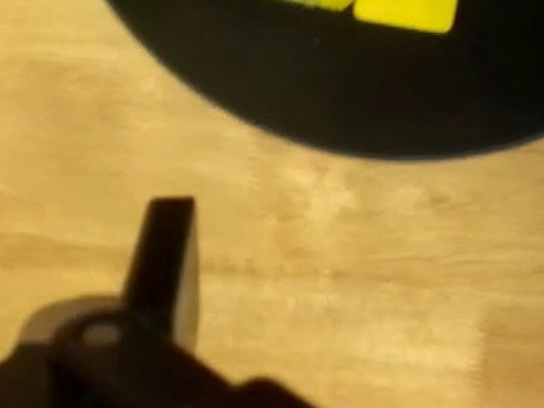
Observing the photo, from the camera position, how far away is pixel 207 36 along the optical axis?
271 mm

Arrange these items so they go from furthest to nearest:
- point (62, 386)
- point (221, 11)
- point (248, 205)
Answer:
point (248, 205) → point (221, 11) → point (62, 386)

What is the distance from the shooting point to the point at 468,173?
334mm

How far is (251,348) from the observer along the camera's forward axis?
0.397m

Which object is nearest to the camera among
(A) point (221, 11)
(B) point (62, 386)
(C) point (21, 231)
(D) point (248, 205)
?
(B) point (62, 386)

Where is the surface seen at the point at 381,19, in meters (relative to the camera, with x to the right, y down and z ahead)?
(0.031, -0.052, 0.279)

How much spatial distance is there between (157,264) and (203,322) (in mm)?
266

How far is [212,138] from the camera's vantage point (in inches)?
13.83

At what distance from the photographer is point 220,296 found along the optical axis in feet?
1.269

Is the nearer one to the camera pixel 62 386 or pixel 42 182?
pixel 62 386

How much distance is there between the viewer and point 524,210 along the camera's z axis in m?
0.337

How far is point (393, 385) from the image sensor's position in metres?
0.389

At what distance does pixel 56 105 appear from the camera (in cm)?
36.0

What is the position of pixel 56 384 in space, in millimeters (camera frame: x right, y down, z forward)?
(-24, 20, 112)

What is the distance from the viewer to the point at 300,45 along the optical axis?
0.929 ft

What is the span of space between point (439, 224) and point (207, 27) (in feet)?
0.392

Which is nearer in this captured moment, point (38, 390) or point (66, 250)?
point (38, 390)

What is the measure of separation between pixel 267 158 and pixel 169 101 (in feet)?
0.130

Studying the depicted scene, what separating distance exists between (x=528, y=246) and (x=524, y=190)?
0.022 meters

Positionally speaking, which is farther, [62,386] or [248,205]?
[248,205]

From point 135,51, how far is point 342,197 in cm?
8.8

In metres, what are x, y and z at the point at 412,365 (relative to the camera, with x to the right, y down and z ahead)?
(0.053, 0.061, 0.381)
